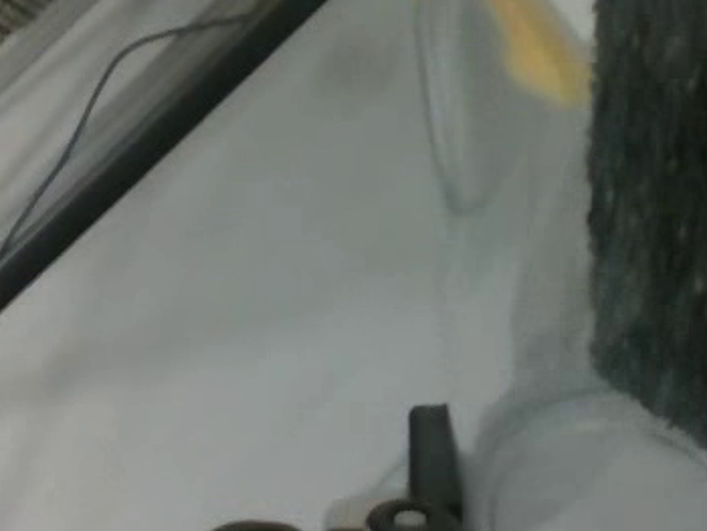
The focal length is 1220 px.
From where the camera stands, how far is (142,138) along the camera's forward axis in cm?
72.5

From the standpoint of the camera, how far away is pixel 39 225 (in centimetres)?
72.1

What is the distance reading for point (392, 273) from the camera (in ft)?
3.985

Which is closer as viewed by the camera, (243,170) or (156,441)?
(156,441)

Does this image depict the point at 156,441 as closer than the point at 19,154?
Yes

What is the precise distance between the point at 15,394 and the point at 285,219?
0.379m

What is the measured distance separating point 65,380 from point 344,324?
386 millimetres

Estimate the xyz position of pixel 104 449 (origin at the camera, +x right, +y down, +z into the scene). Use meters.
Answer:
(-0.256, 0.190, 1.289)

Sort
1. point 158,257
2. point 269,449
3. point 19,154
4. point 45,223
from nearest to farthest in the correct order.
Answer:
1. point 45,223
2. point 269,449
3. point 158,257
4. point 19,154

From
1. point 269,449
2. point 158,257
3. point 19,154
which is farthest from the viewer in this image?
point 19,154

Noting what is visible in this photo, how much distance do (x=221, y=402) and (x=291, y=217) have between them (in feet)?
0.831

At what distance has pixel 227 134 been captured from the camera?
1592 millimetres

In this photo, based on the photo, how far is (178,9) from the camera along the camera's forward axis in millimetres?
2055

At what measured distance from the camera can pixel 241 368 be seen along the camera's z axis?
125.1cm

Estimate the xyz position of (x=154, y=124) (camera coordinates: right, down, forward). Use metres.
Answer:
(-0.117, -0.084, 0.728)

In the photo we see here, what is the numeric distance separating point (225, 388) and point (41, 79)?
3.694 ft

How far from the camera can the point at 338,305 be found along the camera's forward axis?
1230 millimetres

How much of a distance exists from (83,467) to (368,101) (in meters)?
0.525

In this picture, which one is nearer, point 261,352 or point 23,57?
point 261,352

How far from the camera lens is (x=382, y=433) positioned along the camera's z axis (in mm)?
1075

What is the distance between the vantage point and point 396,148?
135.6cm

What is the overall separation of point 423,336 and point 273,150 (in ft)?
1.491

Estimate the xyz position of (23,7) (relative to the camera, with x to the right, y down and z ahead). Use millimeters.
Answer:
(-345, -272, 1309)
